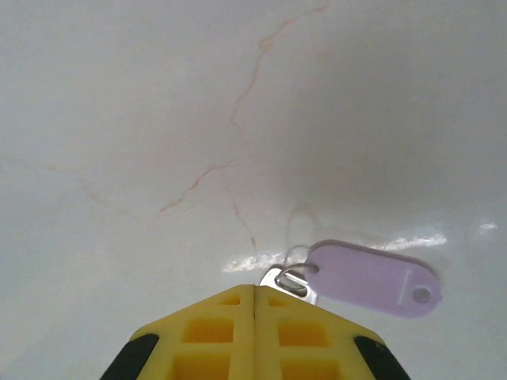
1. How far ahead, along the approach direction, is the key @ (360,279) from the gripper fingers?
approx. 2.5 centimeters
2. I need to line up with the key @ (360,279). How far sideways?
right by 4.1 centimeters
